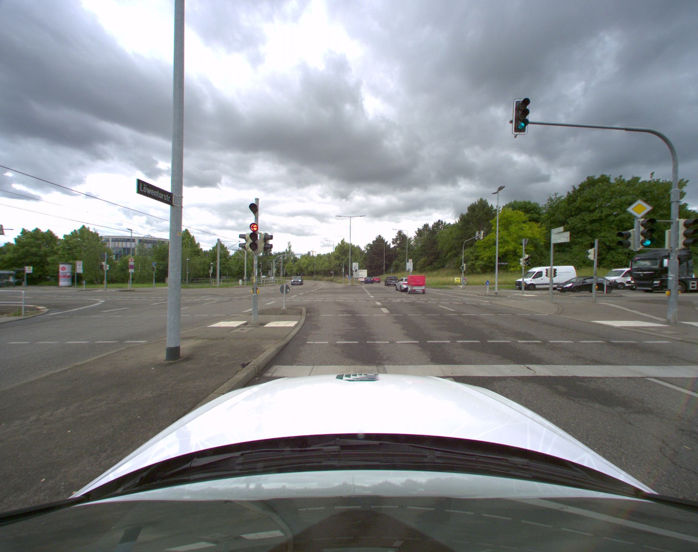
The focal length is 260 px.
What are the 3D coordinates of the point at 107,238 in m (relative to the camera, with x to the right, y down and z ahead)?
(-65.55, -9.41, 69.37)

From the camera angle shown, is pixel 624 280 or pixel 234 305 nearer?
pixel 234 305

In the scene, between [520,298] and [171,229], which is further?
[520,298]

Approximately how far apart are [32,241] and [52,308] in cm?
6251

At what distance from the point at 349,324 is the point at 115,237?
88051 mm

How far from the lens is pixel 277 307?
1150 cm

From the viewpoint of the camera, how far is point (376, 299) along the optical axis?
16917 mm

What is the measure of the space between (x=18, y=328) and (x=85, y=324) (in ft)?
5.37

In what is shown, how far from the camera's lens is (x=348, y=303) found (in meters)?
14.7

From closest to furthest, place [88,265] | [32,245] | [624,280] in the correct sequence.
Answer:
[624,280]
[88,265]
[32,245]

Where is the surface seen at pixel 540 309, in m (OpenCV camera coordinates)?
(7.99, 1.49, 11.19)

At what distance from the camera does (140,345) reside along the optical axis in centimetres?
537

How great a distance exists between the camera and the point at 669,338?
20.1 ft

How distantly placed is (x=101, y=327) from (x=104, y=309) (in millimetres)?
7035

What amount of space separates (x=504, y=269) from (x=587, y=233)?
13.5m

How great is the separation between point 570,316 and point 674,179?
496 centimetres

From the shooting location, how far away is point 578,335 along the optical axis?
21.4 feet

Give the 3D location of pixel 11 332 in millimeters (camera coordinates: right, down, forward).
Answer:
(-9788, 1643, 7466)

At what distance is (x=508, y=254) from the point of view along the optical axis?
48.9 meters

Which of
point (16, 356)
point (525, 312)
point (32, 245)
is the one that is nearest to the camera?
point (16, 356)

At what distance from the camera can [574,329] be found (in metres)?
7.19

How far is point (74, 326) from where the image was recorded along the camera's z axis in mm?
8335

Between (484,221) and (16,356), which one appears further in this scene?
(484,221)
